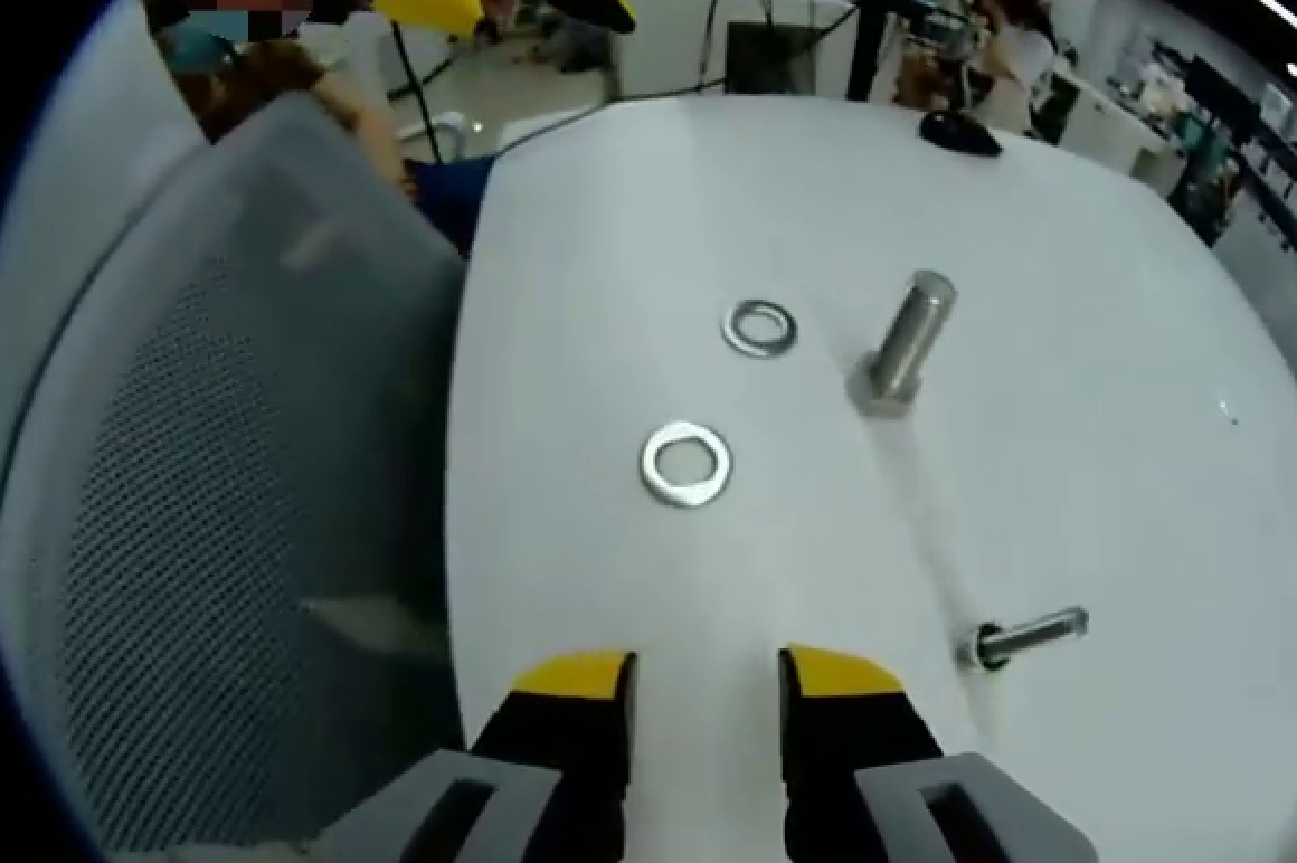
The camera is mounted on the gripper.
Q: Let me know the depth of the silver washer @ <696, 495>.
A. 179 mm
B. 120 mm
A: A.
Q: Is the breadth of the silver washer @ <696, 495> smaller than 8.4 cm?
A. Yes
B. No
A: A.
